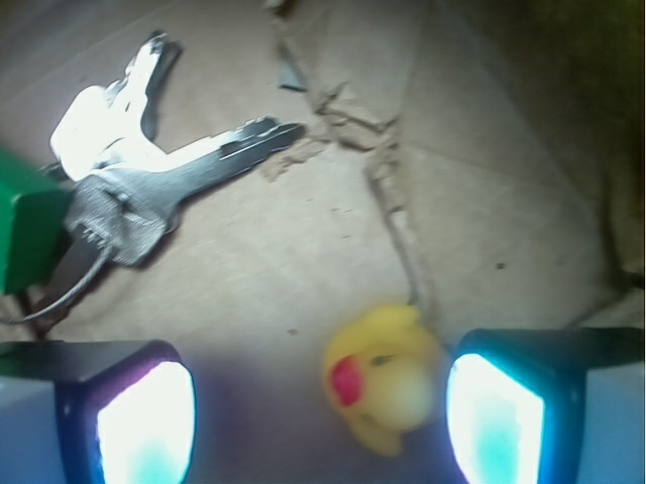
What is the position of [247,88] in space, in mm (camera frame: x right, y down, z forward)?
(-18, -49, 102)

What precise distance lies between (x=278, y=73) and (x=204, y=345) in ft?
0.278

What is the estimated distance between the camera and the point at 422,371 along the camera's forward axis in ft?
0.239

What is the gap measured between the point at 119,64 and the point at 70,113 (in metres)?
0.024

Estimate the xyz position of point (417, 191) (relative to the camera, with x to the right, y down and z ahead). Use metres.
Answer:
(0.032, -0.016, 0.096)

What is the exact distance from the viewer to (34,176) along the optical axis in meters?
0.077

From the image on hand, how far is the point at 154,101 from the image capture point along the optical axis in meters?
0.102

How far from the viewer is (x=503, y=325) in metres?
0.091

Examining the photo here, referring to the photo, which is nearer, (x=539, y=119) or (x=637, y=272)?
(x=637, y=272)

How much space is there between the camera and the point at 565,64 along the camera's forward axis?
0.293 feet

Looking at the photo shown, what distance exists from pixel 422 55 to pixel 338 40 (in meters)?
0.026

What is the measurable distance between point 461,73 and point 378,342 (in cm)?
8.4

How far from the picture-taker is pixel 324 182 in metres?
0.099

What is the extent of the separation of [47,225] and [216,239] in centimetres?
4.3

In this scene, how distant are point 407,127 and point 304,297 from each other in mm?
59

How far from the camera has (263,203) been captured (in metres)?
0.099

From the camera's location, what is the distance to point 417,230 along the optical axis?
95mm

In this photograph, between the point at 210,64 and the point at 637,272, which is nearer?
the point at 637,272

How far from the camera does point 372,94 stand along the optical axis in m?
0.099

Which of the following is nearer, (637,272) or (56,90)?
(637,272)

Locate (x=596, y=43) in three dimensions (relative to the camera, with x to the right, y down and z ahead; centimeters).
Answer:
(8.1, -5.7, 8.1)
